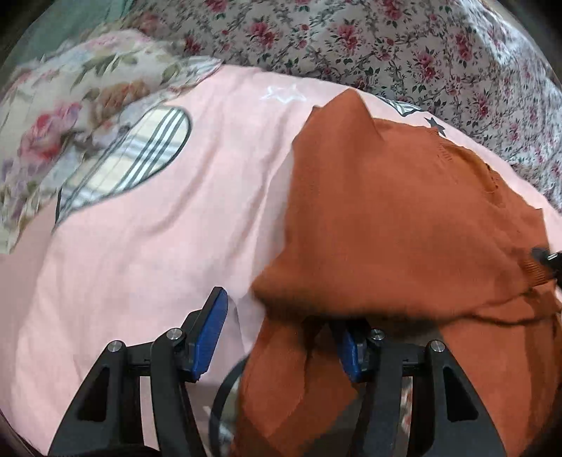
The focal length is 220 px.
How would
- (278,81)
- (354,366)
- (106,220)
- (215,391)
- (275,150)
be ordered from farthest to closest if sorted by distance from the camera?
(278,81), (275,150), (106,220), (215,391), (354,366)

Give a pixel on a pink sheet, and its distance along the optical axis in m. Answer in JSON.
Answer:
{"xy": [158, 246], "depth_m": 0.126}

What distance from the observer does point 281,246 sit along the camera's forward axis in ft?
0.437

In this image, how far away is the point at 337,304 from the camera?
0.089 meters

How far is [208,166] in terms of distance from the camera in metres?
0.168

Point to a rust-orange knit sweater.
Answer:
(404,218)

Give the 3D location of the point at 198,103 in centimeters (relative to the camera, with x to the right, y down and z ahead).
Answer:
(-9.7, -16.3, 21.9)

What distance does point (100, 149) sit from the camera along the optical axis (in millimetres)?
190

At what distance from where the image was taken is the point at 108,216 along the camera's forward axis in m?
0.135

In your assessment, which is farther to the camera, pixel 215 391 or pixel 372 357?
pixel 215 391

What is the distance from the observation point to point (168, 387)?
4.9 cm

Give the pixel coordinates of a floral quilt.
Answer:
(386, 42)

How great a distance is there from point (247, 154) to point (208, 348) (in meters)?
0.152

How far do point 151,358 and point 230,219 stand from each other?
0.326 ft

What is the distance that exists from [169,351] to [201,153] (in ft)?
0.537

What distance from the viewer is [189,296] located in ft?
0.365

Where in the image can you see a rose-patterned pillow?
(53, 123)

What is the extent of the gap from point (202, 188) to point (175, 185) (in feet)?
0.083

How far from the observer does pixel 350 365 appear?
2.75 inches

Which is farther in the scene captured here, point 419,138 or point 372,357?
point 419,138

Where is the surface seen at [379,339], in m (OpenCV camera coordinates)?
(0.041, 0.041, 0.072)
